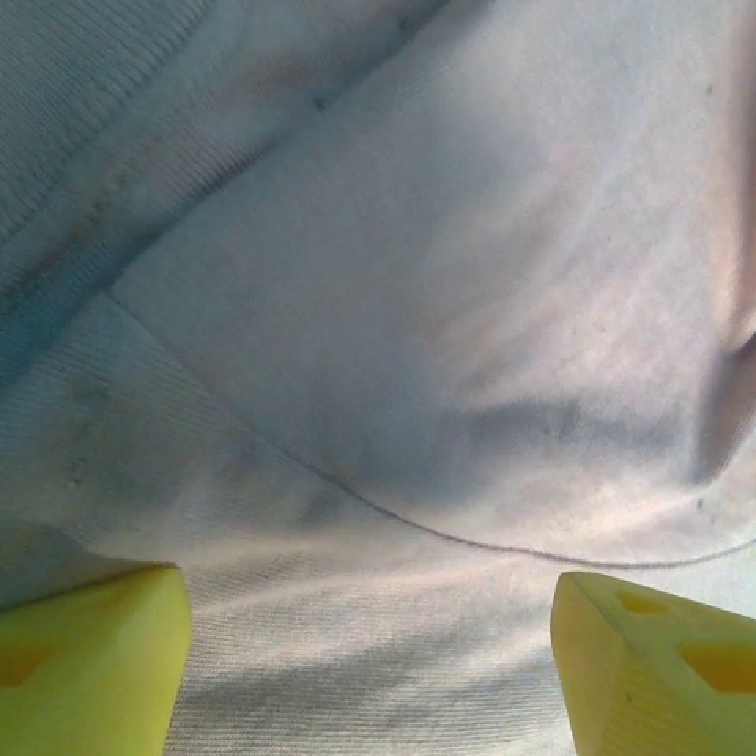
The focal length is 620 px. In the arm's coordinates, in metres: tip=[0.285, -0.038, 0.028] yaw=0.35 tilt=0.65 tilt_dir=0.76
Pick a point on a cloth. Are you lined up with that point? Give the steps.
Cloth: at (388, 314)
Where the gripper would land if lowered vertically: (323, 564)
Offset right in the image ≈ 0.014 m
Offset up in the image ≈ 0.042 m
Image right, in the arm's axes = (cos(yaw), sin(yaw)) = (cos(0.35), sin(0.35)) = (0.939, 0.343)
Image up, in the arm's axes = (-sin(yaw), cos(yaw)) = (-0.343, 0.939)
Move = offset right × image right + offset up × image up = 0.014 × (0.939, 0.343) + 0.042 × (-0.343, 0.939) = (-0.001, 0.044) m
Target = tip + move = (0.285, -0.038) + (-0.001, 0.044) = (0.284, 0.006) m
Distance to move = √((-0.001)² + 0.044²) = 0.044 m
Lined up (within 0.02 m)? 0.044 ≥ 0.02, so no
